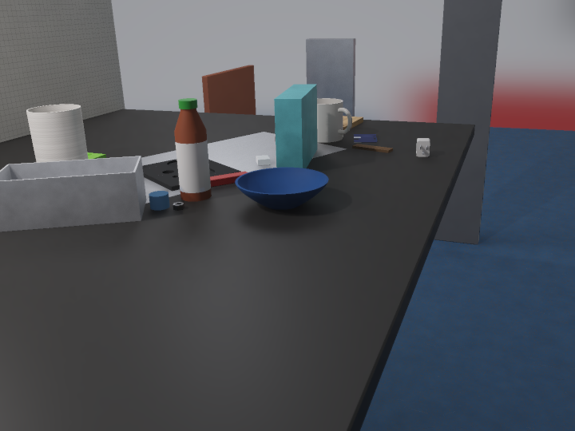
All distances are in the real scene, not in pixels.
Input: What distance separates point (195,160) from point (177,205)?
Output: 3.2 inches
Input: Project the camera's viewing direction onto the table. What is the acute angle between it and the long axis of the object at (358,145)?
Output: 54°
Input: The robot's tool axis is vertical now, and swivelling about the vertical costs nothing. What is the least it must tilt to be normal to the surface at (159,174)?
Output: 1°
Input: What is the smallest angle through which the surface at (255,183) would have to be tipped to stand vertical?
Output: 47°
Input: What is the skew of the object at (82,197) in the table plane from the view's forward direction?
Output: 82°
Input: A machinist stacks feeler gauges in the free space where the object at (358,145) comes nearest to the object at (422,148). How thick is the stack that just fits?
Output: 2.1 inches
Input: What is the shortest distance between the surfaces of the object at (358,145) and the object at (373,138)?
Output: 1.5 inches
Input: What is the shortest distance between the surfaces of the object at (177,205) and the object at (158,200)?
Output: 0.4 inches
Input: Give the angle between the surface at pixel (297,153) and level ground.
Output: 90°
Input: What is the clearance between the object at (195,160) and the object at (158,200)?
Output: 1.2 inches
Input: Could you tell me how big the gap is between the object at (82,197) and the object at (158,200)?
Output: 0.4 inches
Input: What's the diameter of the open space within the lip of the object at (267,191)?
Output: 5.6 inches
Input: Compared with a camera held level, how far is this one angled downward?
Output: 20°
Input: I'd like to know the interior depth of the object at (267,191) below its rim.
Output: 1.4 inches
